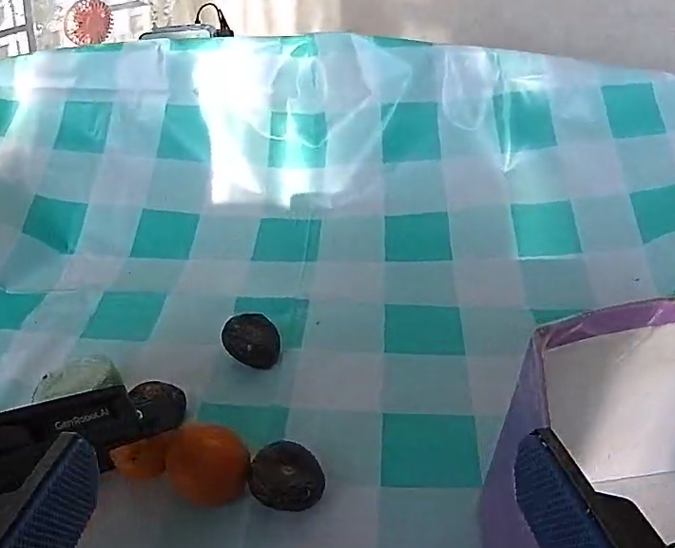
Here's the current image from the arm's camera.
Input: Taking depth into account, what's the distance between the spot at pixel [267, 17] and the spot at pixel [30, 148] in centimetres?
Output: roughly 62.0 centimetres
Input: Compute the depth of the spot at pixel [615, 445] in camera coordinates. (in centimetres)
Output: roughly 28.3 centimetres
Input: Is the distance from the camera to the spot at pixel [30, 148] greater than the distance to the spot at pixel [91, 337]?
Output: yes
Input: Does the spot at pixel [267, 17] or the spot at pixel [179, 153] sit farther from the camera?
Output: the spot at pixel [267, 17]
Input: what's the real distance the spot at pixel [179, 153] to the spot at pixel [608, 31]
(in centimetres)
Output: roughly 63.2 centimetres
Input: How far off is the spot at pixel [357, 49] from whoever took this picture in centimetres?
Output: roughly 53.2 centimetres
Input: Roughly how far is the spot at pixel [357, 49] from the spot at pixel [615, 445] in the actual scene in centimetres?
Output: roughly 41.5 centimetres
